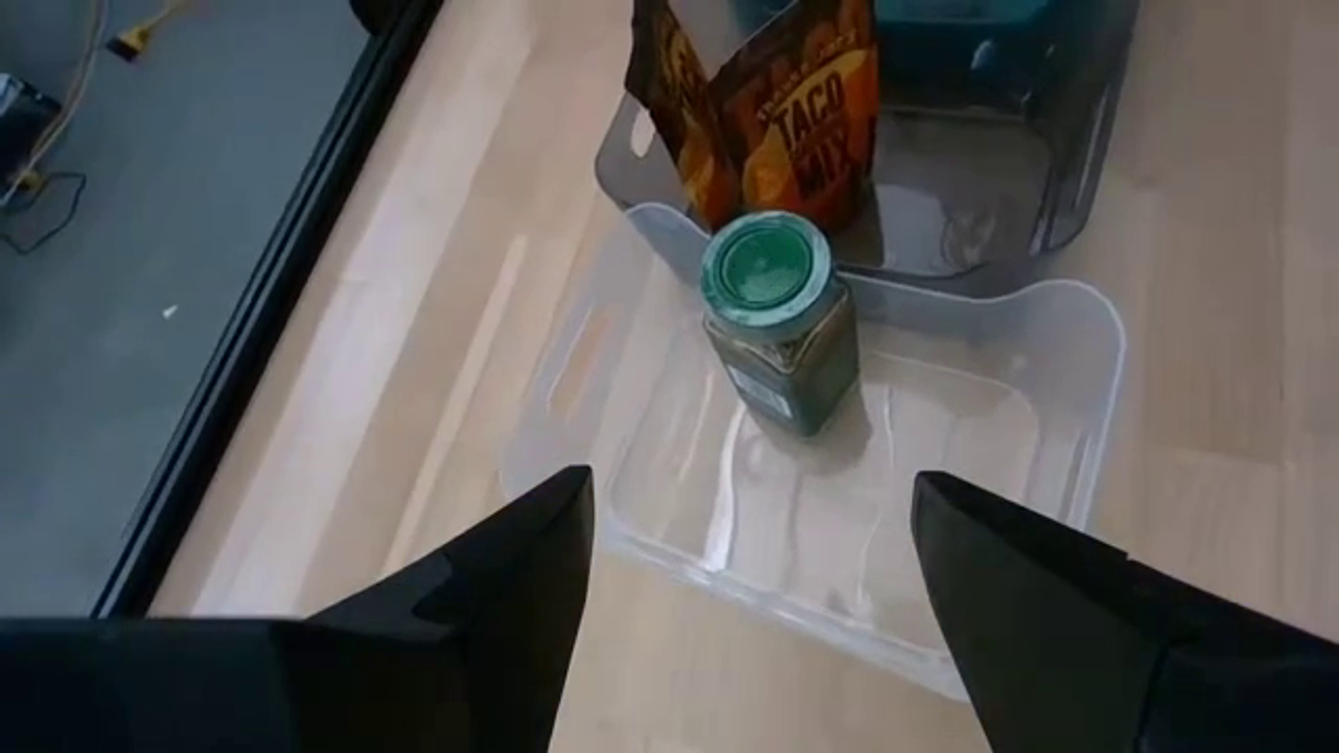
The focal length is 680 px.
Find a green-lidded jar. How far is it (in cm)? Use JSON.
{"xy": [779, 323], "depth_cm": 21.8}
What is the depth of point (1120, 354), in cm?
20.6
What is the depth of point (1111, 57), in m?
0.264
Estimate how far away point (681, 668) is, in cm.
29.2
